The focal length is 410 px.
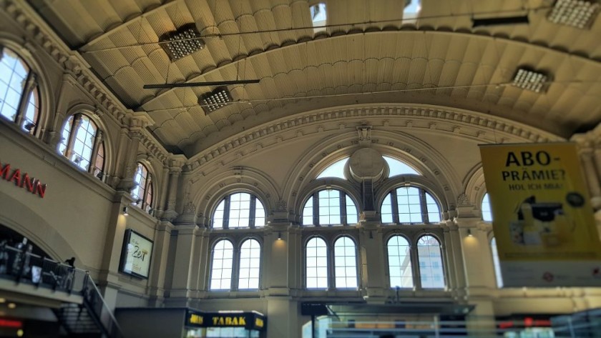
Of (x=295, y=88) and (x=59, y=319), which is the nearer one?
(x=59, y=319)

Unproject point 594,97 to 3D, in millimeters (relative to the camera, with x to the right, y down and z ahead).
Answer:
(10886, -2645, 15305)

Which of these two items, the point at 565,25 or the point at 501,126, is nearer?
the point at 565,25

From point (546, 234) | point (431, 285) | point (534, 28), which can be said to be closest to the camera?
point (546, 234)

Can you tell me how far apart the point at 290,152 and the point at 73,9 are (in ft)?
33.3

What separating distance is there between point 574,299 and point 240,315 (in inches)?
470

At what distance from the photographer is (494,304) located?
15102mm

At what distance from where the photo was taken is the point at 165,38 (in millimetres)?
14016

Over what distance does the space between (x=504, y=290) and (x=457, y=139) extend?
6507 mm

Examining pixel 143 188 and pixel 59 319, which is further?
pixel 143 188

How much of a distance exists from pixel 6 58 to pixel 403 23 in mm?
12174

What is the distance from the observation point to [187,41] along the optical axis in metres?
14.1

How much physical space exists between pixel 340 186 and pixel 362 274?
3.98 metres

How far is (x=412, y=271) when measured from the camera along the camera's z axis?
16703 mm

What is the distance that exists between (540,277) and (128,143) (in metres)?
14.1

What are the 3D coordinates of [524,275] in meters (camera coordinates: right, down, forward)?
(4.90, 2.34, 9.07)

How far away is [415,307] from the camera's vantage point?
31.1 feet

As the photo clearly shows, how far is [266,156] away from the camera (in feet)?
63.2

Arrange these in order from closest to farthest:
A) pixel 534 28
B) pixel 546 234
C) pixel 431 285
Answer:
pixel 546 234, pixel 534 28, pixel 431 285

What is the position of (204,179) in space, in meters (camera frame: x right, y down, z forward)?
(-4.42, 0.50, 19.17)

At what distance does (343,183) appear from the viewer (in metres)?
18.4

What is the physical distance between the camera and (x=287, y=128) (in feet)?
63.2

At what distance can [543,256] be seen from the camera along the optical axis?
909cm
